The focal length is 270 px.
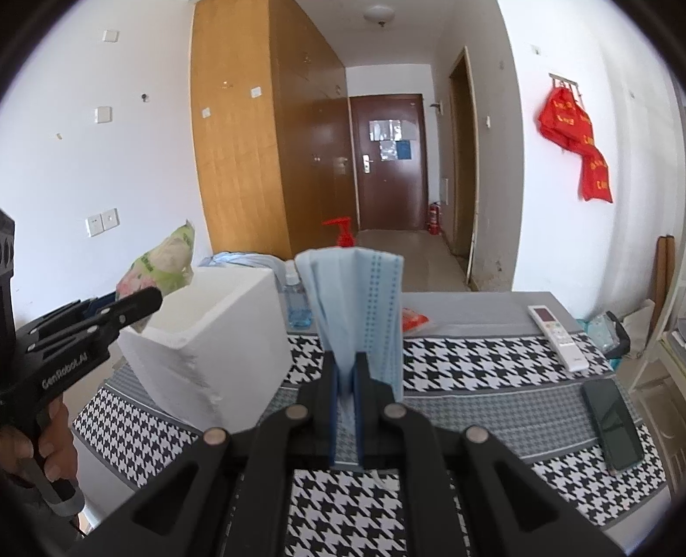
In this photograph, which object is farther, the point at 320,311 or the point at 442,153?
the point at 442,153

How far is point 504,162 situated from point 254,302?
155.7cm

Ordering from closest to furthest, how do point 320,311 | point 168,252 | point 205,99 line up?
point 320,311
point 168,252
point 205,99

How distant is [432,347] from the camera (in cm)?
40.3

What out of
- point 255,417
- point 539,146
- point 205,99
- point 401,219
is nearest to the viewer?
point 255,417

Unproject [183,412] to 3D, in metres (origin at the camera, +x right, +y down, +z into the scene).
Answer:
(-0.201, 0.165, 0.261)

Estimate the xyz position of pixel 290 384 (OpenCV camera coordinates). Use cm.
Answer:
(-7.5, 15.3, 35.9)

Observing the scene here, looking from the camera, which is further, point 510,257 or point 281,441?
point 510,257

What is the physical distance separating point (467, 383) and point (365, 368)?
29.6 centimetres

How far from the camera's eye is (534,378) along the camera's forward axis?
0.299 meters

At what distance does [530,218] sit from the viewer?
108.2 centimetres

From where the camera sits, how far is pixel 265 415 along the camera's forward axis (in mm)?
306

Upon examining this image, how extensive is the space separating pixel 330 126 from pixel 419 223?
6.692ft

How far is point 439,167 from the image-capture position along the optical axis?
3325mm

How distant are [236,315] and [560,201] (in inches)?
59.12

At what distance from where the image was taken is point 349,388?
0.108 m

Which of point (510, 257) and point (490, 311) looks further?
point (510, 257)

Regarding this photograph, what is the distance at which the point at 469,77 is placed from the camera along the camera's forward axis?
1439mm

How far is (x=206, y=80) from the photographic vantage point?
1.152 m

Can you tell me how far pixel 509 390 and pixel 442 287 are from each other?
1.965 m

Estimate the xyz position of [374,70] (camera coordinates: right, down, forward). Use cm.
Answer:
(44.1, -297.1, 293.3)

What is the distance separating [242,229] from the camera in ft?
5.085

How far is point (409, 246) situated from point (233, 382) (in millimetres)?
3108
